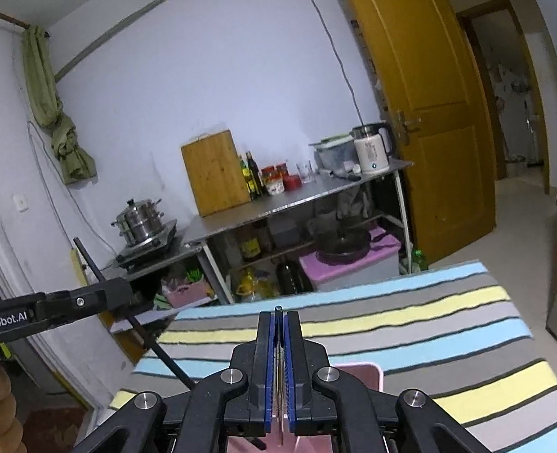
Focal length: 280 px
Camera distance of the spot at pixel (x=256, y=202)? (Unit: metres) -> That's 1.470 metres.
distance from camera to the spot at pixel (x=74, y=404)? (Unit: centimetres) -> It's 99.2 centimetres away.
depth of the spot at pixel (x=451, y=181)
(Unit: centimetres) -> Approximately 145.8 centimetres.
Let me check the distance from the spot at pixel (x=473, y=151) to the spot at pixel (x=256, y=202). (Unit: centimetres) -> ~143.8 centimetres
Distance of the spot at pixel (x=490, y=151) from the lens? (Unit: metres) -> It's about 1.460 metres away.
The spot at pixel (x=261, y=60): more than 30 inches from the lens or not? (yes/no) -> yes
